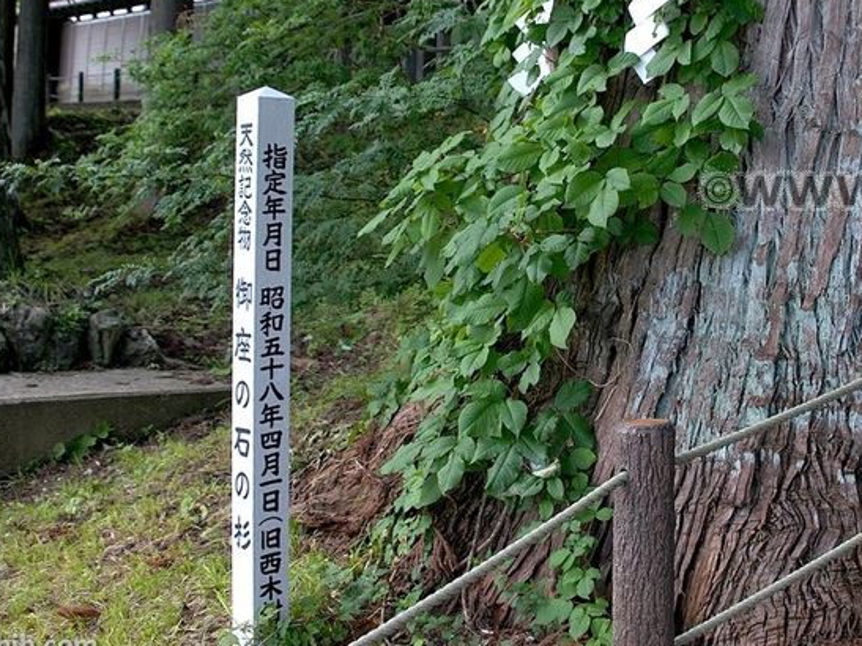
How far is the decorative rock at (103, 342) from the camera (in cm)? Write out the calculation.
Endpoints: (108, 309), (100, 367)
True span: about 37.6 cm
Span in pixels = sqrt((108 - 100)^2 + (367 - 309)^2) = 59 px
Focal length: about 1200 px
Distance = focal length * true span / span in pixels = 1200 * 37.6 / 59 = 764.7 cm
